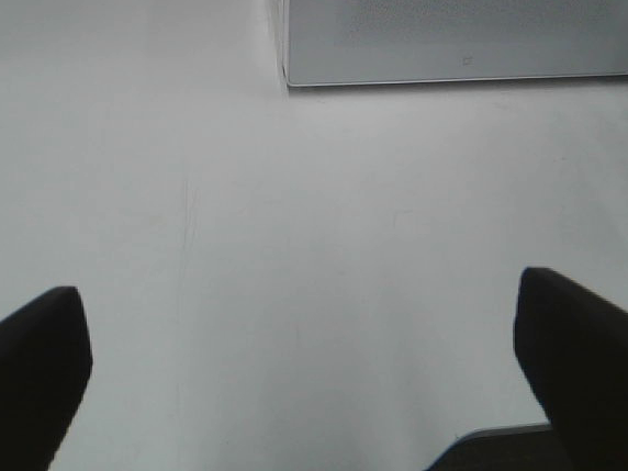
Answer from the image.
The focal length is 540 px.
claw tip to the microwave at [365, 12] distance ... 15.6 inches
